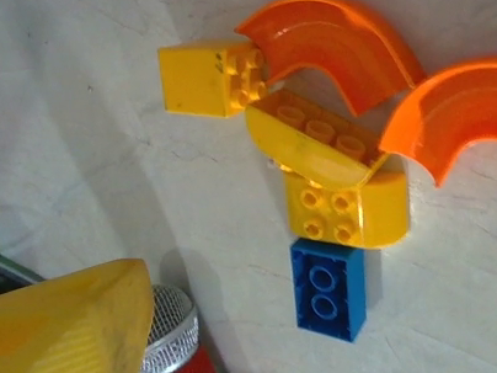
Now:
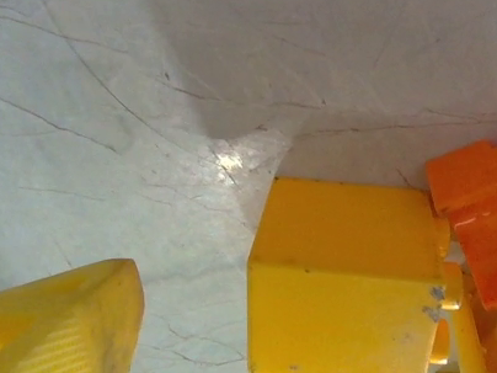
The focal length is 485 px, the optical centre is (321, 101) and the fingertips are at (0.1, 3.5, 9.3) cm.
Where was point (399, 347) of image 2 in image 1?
[212, 89]
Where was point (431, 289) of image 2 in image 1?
[216, 54]
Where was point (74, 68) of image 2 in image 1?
out of view
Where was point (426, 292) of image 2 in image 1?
[214, 55]
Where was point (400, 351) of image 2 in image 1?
[213, 91]
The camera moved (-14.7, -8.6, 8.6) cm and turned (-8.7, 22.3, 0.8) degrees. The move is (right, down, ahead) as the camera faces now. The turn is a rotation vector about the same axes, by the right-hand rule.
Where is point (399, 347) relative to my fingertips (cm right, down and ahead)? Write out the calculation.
Match in image 1: (212, 89)
Lens distortion: small
Without the rotation = (212, 89) rotated by (8.7, -22.3, -0.8) degrees = (-24, 7)
Shift in x = -24 - 399 = -423 px
Pixels from centre = -24 - 321 = -345 px
Depth = (focal length * move right - pixels from centre * move ahead) / shift = (485 * (-14.7) - (-345) * 8.6) / (-423) = (-7129.5 - (-2967)) / (-423) = -4162.5 / (-423) = 9.8 cm
Right of the camera = (x - centre x) * depth / focal length = (399 - 321) * 9.8 / 485 = 1.6 cm
Down from the camera = (y - centre y) * depth / focal length = (347 - 101) * 9.8 / 485 = 5.0 cm
Offset = (right, down, depth) - fingertips = (1.6, 5.0, 9.8) - (0.1, 3.5, 9.3) = (1.5, 1.5, 0.5) cm
Would closing now pinch that exact spot? maybe
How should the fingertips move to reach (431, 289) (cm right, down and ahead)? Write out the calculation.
Match in image 1: (216, 54)
Lens distortion: small
Without the rotation = (216, 54) rotated by (8.7, -22.3, -0.8) degrees = (-22, -36)
Shift in x = -22 - 431 = -453 px
Pixels from centre = -22 - 321 = -343 px
Depth = (focal length * move right - pixels from centre * move ahead) / shift = (485 * (-14.7) - (-343) * 8.6) / (-453) = (-7129.5 - (-2949.8)) / (-453) = -4179.7 / (-453) = 9.2 cm
Right of the camera = (x - centre x) * depth / focal length = (431 - 321) * 9.2 / 485 = 2.1 cm
Down from the camera = (y - centre y) * depth / focal length = (289 - 101) * 9.2 / 485 = 3.6 cm
Offset = (right, down, depth) - fingertips = (2.1, 3.6, 9.2) - (0.1, 3.5, 9.3) = (2.0, 0.1, -0.1) cm
Would closing now pinch that exact spot? yes
